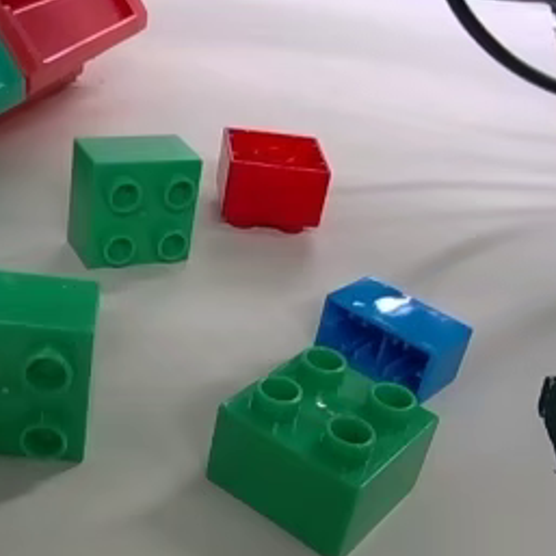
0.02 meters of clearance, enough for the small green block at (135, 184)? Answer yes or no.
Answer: No
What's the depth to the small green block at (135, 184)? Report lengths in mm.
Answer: 230
